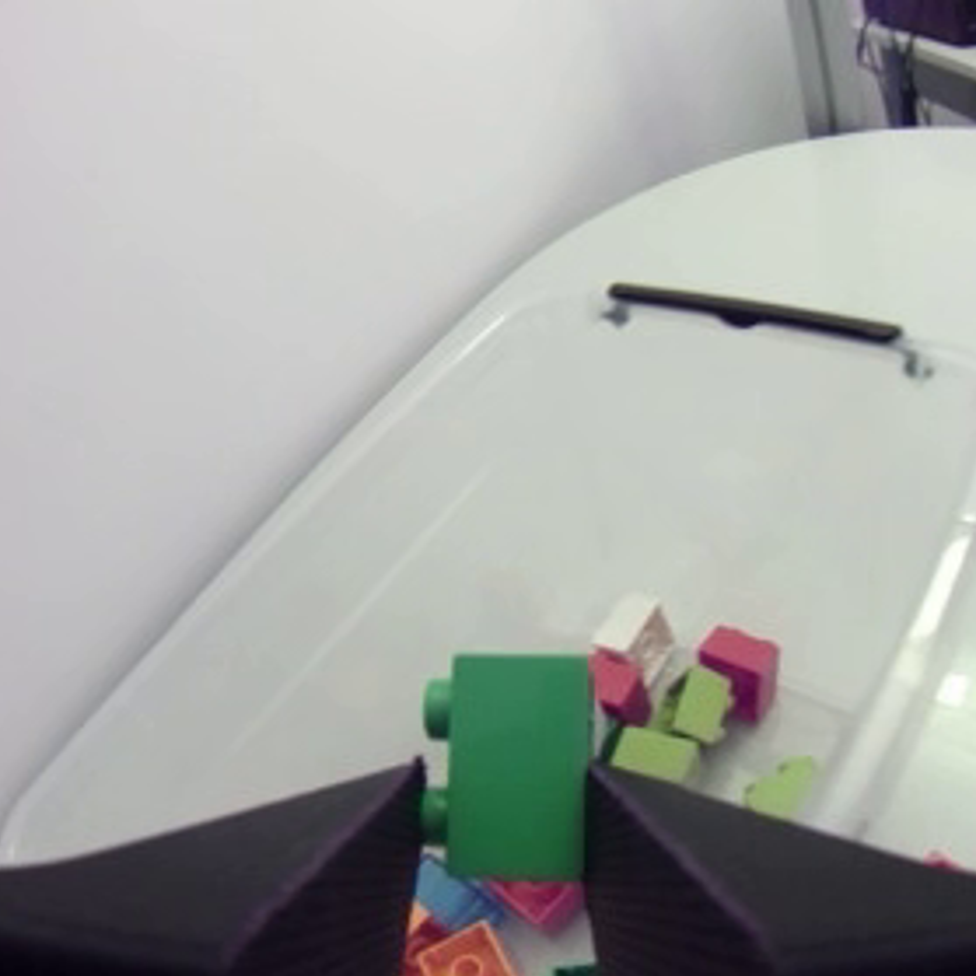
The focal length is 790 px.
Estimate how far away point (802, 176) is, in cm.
68.7
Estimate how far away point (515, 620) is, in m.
0.35
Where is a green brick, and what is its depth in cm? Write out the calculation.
Location: (512, 704)
Endpoints: (508, 655), (508, 876)
Span in pixels = 876 − 655 = 221 px
True span ≈ 2.8 cm
Depth = focal length × true span / span in pixels = 790 × 2.8 / 221 = 10.0 cm
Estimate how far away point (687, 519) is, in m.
0.33
